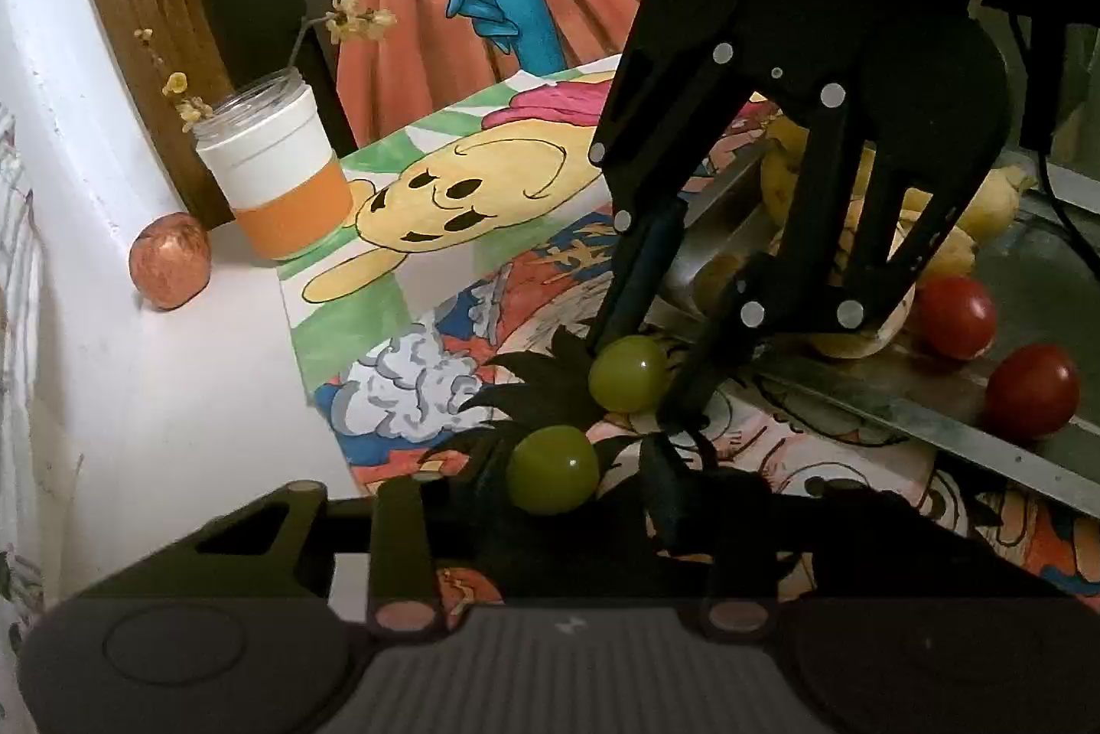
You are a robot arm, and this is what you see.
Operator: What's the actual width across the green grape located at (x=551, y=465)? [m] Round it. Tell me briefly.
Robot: Roughly 0.03 metres.
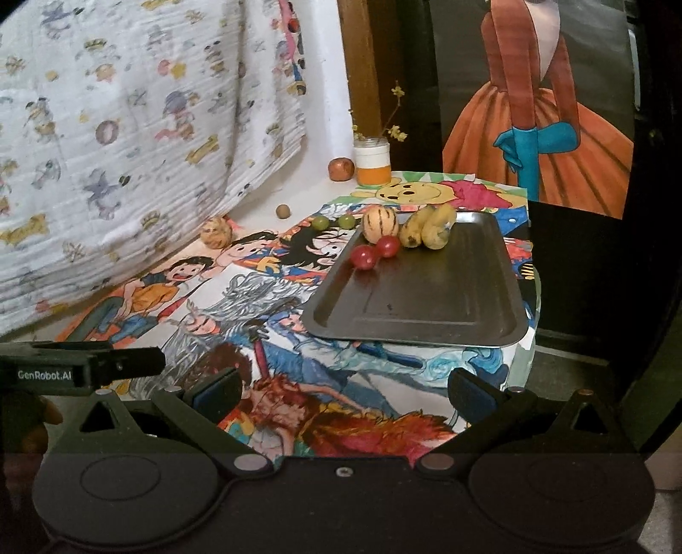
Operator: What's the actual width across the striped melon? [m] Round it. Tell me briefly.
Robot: Roughly 0.05 metres.
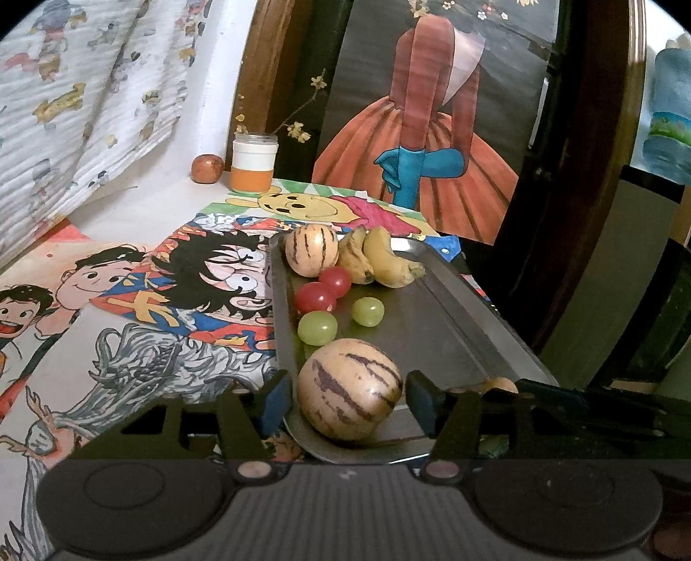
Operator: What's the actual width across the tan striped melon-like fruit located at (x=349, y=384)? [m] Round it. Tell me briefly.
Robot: Roughly 0.05 metres.
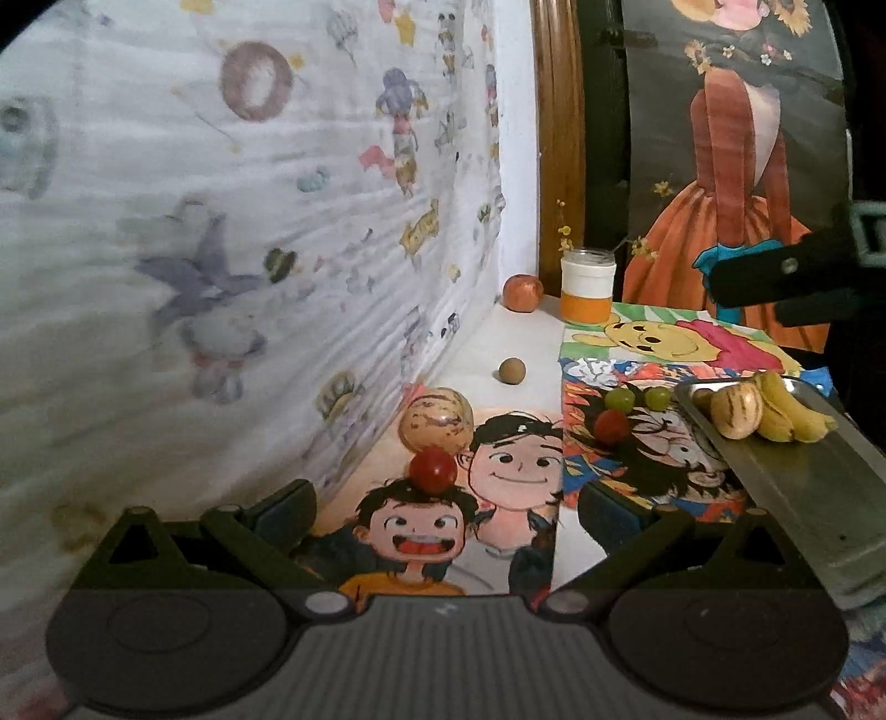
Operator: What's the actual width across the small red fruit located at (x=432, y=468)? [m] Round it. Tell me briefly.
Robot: Roughly 0.03 metres.
